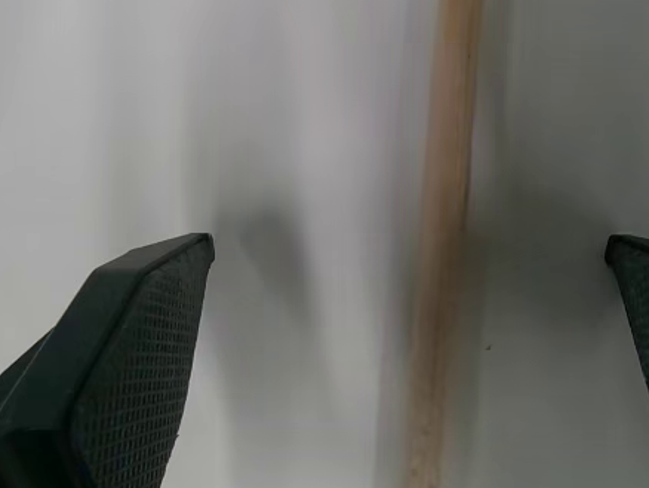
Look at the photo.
Work out how far the point at <566, 111> is from the camera's viewpoint.
Answer: Depth: 4.0 inches.
Work out how far the stick seen at <446, 193> is from the camera's viewpoint.
Answer: Depth: 4.1 inches.
Work out how far the point at <391, 289> is from the camera's viewpoint.
Answer: Depth: 4.1 inches.
Work out how far the point at <128, 377> is from the camera's viewpoint.
Answer: Depth: 2.7 inches.
